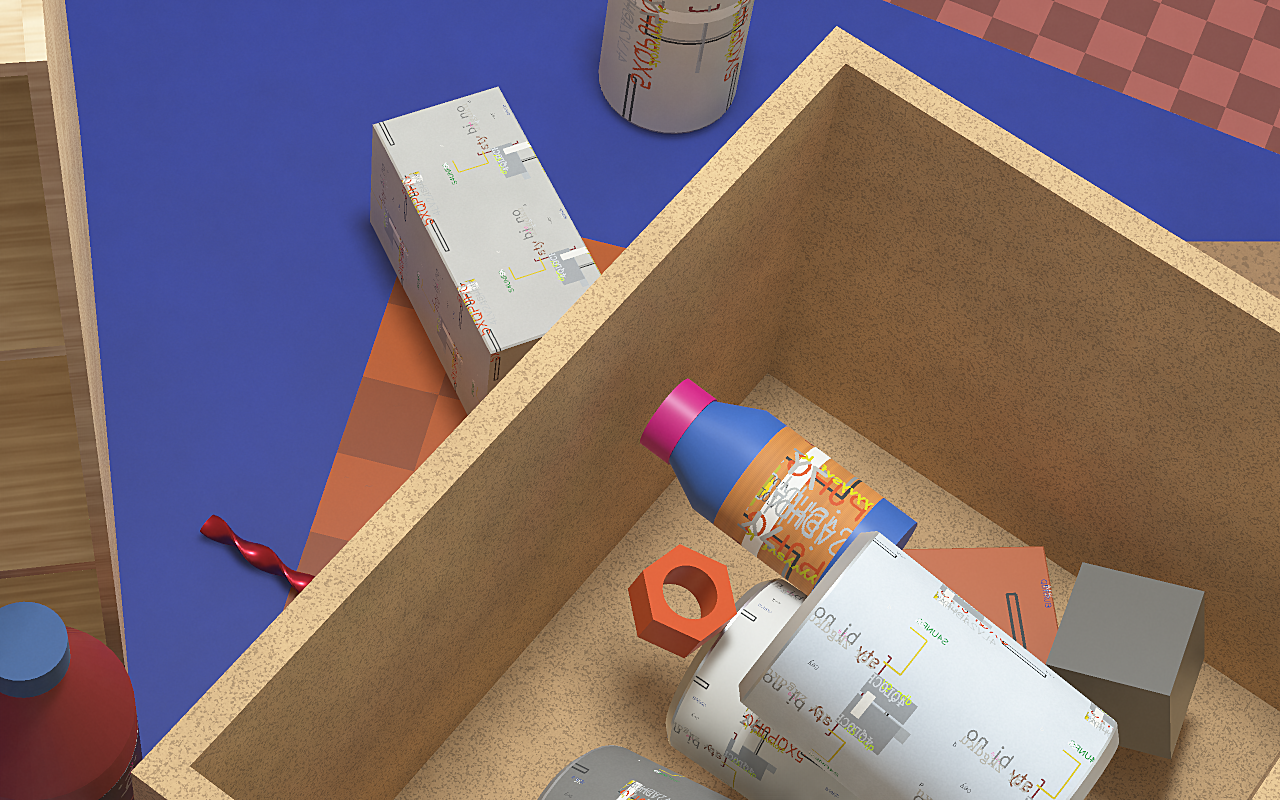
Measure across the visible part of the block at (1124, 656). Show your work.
True size ~ 6.1 cm
Opposite edges: (1056, 634), (1196, 679)
Size in pixels = sqrt((1196 - 1056)**2 + (679 - 634)**2) = 147 px
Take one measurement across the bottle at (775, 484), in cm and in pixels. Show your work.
True size ~ 4.5 cm
Opposite edges: (734, 540), (807, 442)
Size in pixels = sqrt((807 - 734)**2 + (540 - 442)**2) = 122 px
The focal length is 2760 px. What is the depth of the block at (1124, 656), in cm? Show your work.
Distance from the camera = focal length * true size / size in pixels = 2760 * 6.1 / 147 = 114.5 cm
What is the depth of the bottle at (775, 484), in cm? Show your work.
Distance from the camera = focal length * true size / size in pixels = 2760 * 4.5 / 122 = 101.8 cm
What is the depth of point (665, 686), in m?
1.144
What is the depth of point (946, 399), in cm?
116.1
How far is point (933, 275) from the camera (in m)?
1.107
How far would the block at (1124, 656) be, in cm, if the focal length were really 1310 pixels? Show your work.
Distance from the camera = focal length * true size / size in pixels = 1310 * 6.1 / 147 = 54.4 cm
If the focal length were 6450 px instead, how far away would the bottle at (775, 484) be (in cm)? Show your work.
Distance from the camera = focal length * true size / size in pixels = 6450 * 4.5 / 122 = 237.9 cm
